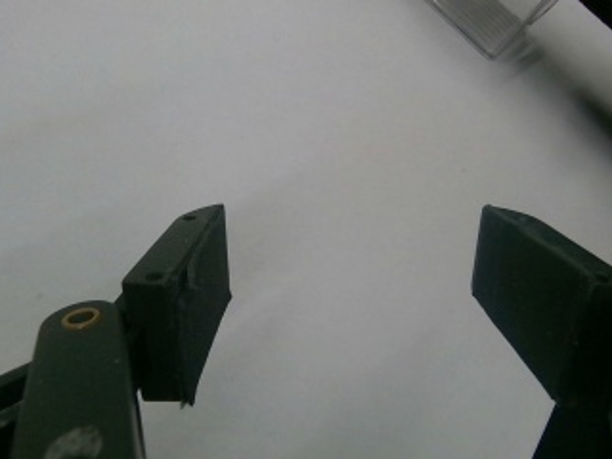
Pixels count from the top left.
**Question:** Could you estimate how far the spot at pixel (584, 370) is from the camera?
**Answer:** It's roughly 2.9 inches from the lens.

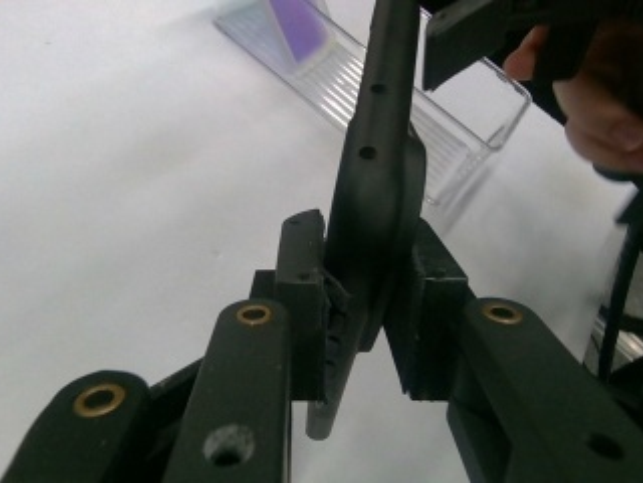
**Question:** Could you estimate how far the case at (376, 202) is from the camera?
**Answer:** It's roughly 3.3 inches from the lens.

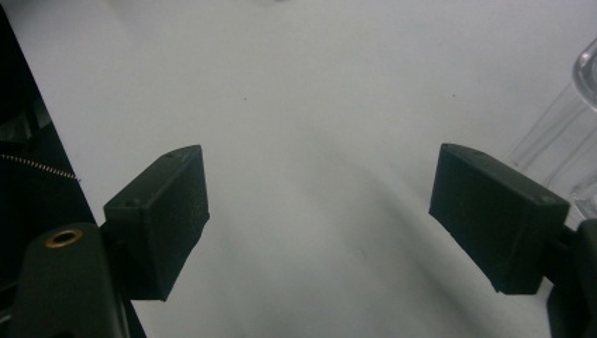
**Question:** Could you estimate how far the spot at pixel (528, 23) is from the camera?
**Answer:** It's roughly 5.9 inches from the lens.

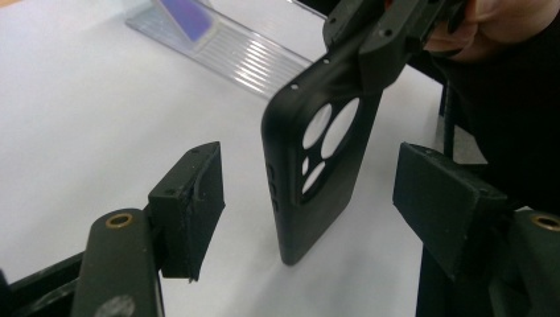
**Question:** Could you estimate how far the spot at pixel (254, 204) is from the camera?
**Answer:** It's roughly 10.2 inches from the lens.

